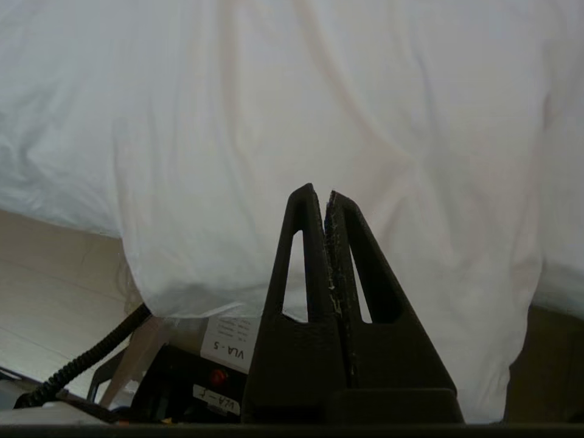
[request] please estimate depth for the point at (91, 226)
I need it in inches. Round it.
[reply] 20 in.
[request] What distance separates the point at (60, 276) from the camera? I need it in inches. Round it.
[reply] 48 in.
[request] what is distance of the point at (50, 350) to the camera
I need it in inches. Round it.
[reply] 46 in.
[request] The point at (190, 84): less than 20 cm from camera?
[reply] Nope.
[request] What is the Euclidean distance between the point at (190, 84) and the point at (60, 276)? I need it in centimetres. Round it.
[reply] 113 cm.
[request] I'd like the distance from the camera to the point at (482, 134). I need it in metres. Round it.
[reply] 0.23 m.
